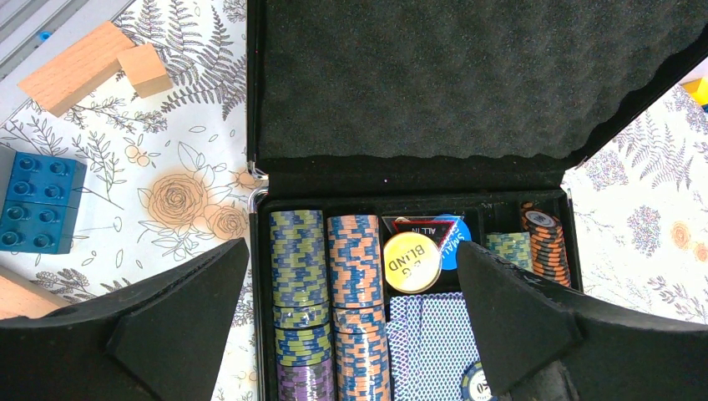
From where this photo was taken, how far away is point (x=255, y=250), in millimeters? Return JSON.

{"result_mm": 250}

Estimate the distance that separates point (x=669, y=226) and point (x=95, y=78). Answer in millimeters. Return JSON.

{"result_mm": 607}

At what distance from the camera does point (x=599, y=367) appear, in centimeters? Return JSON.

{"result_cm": 6.2}

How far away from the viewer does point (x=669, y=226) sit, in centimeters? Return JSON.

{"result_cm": 43.2}

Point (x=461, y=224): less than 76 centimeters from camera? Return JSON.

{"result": true}

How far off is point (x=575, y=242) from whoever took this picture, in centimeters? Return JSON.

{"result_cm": 33.6}

